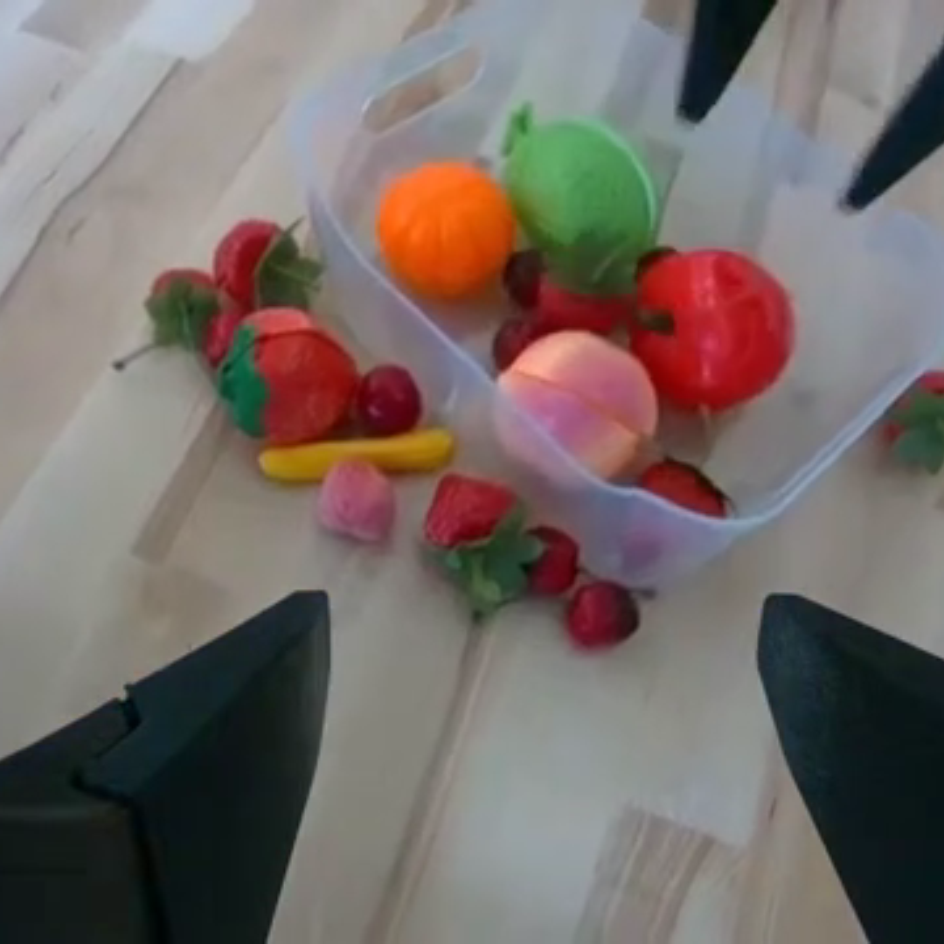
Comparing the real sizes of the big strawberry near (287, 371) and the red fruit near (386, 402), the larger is the big strawberry.
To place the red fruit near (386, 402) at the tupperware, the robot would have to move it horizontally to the right in the image.
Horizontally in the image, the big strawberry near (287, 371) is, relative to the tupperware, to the left.
